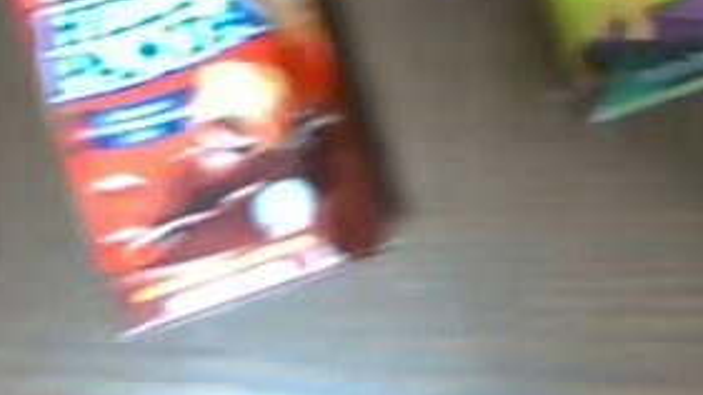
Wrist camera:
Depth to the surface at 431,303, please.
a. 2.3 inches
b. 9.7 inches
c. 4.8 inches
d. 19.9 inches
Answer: b.
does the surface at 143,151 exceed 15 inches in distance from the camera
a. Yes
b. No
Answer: b.
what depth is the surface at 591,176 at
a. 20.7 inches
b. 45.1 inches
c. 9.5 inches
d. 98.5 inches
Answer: c.
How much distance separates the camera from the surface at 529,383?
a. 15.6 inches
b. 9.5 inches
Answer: b.
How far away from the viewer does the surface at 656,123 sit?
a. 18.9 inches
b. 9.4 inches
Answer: b.
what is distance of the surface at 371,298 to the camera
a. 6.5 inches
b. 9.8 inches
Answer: b.
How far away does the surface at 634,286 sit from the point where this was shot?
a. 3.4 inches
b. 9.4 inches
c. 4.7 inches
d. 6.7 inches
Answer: b.
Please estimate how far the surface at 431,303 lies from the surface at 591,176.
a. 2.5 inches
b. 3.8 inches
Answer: a.
